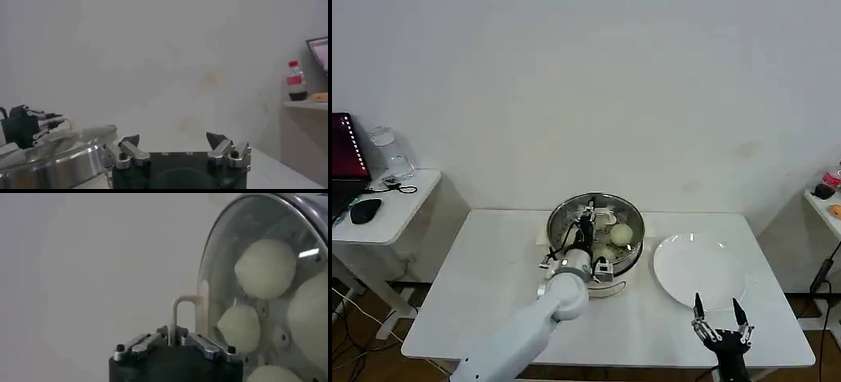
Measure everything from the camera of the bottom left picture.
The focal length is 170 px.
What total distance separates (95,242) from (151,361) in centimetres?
41.6

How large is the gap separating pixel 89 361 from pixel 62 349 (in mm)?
72

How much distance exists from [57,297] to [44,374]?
182mm

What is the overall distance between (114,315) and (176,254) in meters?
0.229

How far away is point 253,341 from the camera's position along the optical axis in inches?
10.04

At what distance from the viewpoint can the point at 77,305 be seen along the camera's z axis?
1.382ft

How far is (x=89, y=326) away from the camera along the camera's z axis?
1.366 ft

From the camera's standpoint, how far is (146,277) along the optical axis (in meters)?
0.445

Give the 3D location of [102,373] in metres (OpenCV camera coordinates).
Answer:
(-0.147, 0.209, 0.407)

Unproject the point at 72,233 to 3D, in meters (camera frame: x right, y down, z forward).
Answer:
(-0.244, -0.144, 0.451)

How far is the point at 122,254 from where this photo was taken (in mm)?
449

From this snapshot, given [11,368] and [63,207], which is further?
[63,207]

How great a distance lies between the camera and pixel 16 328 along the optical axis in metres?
0.403

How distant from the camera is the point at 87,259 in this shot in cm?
44.1

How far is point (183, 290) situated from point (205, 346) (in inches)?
13.17

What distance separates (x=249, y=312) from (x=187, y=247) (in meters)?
0.260

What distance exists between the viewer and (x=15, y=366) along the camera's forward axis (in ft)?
1.298

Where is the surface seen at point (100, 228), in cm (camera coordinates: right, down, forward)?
(-17.0, -15.9, 45.6)

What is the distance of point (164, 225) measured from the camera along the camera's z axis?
46.7cm
